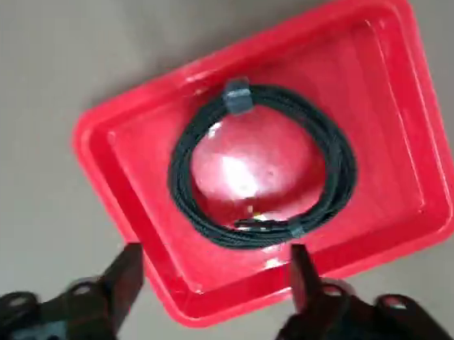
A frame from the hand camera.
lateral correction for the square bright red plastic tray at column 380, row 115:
Right.
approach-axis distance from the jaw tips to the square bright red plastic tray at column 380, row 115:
178 mm.
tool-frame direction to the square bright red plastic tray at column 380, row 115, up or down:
Up.
